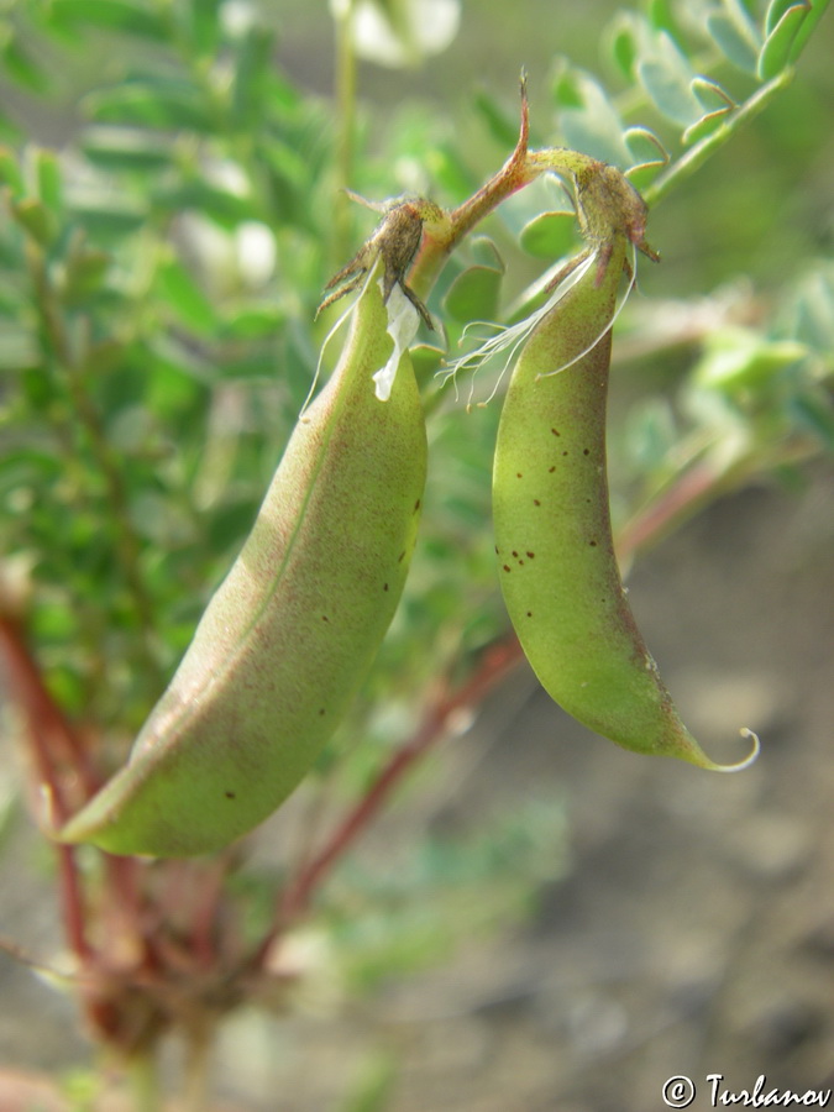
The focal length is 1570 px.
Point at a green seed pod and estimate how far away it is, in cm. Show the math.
Location: (281, 617)
Edges: (162, 854), (414, 315)
Apparent span = √((414 − 162)² + (854 − 315)²) = 595 px
True span ≈ 2.7 cm
Distance from the camera = focal length × true span ÷ apparent span = 1570 × 2.7 ÷ 595 = 7.1 cm
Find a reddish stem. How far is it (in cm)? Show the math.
Location: (393, 779)
Edges: (255, 961), (512, 635)
Apparent span = √((512 − 255)² + (961 − 635)²) = 415 px
True span ≈ 2.9 cm
Distance from the camera = focal length × true span ÷ apparent span = 1570 × 2.9 ÷ 415 = 11.0 cm
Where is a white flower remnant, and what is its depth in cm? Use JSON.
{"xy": [399, 336], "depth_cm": 6.8}
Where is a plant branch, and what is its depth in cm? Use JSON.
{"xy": [716, 139], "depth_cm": 7.2}
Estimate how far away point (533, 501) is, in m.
0.07
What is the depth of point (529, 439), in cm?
7.0
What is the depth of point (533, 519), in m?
0.07
